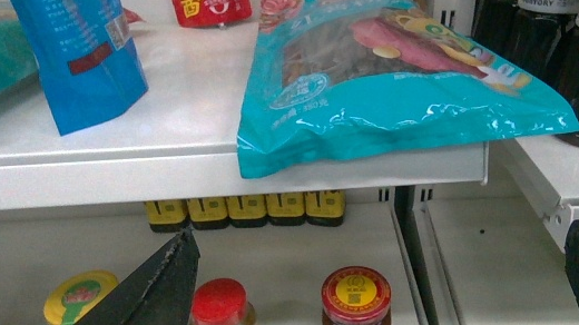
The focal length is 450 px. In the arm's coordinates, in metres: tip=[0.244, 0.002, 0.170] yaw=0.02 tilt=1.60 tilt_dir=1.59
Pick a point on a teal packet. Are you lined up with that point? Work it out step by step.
Teal packet: at (359, 77)
Going straight down, the gripper lands: below the image
Gap right in the image ≈ 0.005 m
Gap up in the image ≈ 0.204 m
Image right, in the arm's axes = (cos(yaw), sin(yaw)) = (cos(0.02), sin(0.02)) = (1.000, 0.020)
Image up, in the arm's axes = (-sin(yaw), cos(yaw)) = (-0.020, 1.000)
Move = gap right · image right + gap up · image up = 0.005 · (1.000, 0.020) + 0.204 · (-0.020, 1.000) = (0.001, 0.204) m
New position = tip + move = (0.244, 0.002) + (0.001, 0.204) = (0.245, 0.206) m
Distance to move = √(0.001² + 0.204²) = 0.204 m
Lined up (within 0.02 m)? 0.204 ≥ 0.02, so no
